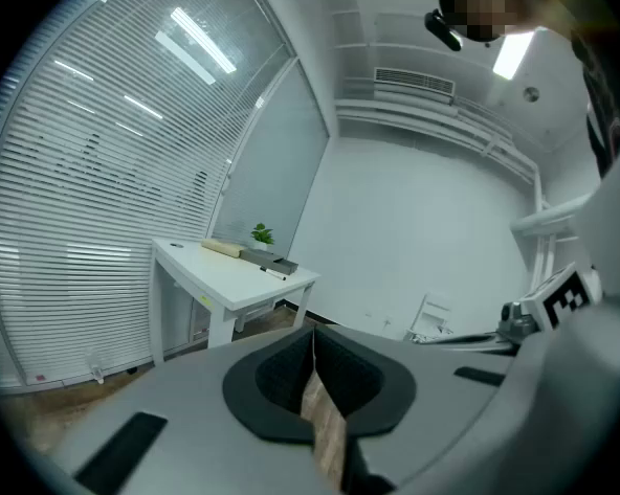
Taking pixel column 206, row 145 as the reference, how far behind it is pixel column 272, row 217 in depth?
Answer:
0.7 metres
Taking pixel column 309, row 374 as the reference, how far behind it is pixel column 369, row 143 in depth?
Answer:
1.8 metres
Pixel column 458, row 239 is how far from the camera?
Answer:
1.5 metres
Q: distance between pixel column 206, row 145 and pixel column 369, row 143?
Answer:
2.0 metres
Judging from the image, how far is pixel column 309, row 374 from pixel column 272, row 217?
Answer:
1.4 metres
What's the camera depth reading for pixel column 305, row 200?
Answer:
1.9 metres
